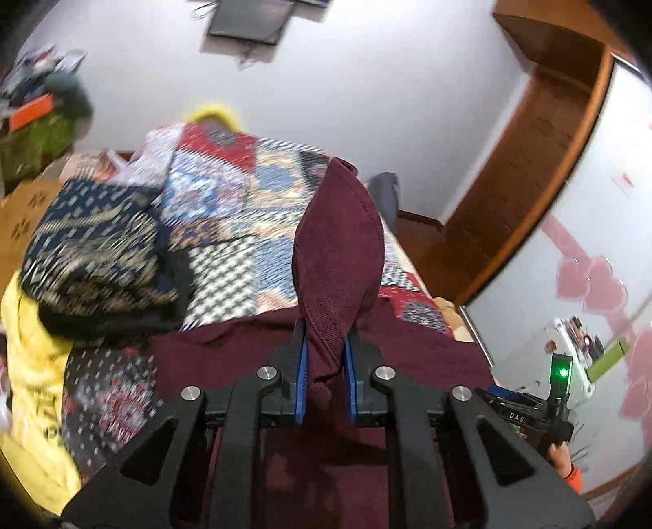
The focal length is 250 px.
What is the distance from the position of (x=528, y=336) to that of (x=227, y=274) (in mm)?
1320

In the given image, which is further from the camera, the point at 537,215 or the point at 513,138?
the point at 513,138

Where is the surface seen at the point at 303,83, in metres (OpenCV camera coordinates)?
(-0.128, -1.006, 1.148)

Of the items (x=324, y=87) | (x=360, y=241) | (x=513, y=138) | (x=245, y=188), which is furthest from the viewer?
(x=513, y=138)

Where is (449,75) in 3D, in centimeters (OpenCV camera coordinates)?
(84.8, -128.9, 121.7)

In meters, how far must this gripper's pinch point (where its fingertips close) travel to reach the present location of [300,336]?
0.036

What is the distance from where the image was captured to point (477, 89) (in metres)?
1.305

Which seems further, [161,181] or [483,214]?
[483,214]

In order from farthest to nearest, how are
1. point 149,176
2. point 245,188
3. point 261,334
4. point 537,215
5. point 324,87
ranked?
point 324,87 > point 537,215 > point 245,188 > point 149,176 > point 261,334

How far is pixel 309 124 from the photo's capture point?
135.1cm

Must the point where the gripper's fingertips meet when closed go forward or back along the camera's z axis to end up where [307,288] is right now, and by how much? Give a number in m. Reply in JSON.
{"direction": "back", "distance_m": 0.027}

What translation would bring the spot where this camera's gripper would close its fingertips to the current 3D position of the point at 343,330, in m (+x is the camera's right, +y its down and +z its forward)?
(0.007, -0.007, -0.031)

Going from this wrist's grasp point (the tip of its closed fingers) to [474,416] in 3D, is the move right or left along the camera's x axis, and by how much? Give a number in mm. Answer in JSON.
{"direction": "right", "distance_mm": 43}

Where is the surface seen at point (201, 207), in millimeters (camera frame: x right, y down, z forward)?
(-296, -128, 531)

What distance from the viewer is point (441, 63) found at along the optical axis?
1.143 m

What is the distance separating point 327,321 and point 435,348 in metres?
0.421

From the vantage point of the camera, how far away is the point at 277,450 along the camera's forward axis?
0.625 ft

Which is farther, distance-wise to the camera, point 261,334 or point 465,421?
point 261,334

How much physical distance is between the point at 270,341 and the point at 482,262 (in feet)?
6.600

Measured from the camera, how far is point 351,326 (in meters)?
0.101

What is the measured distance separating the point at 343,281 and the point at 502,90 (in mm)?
2369

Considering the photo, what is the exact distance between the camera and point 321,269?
0.104 meters

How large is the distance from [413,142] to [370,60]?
2.263 ft

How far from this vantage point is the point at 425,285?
60.20 inches

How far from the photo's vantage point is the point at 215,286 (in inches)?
14.29

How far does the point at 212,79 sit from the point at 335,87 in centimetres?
70.3

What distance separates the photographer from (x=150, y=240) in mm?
238
